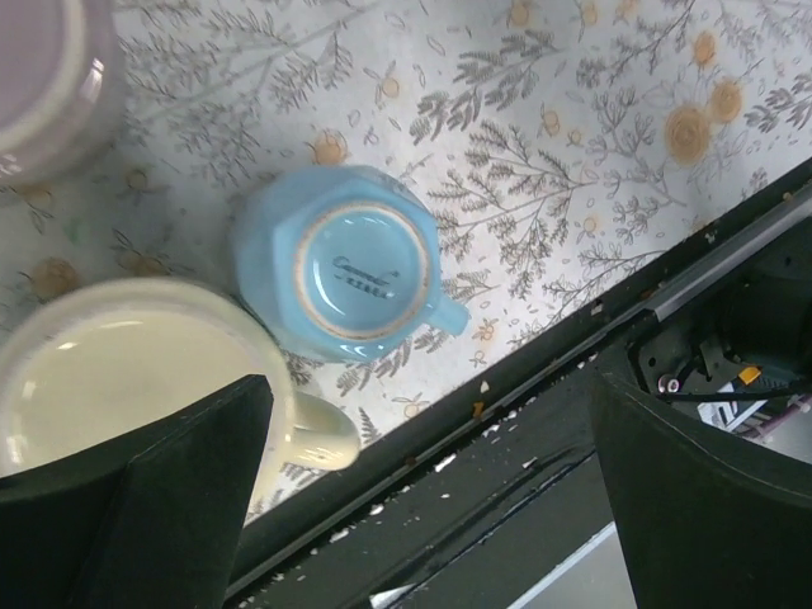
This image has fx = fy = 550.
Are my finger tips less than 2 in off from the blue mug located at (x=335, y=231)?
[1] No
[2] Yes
[1] No
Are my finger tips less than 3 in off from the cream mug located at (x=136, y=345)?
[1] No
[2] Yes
[1] No
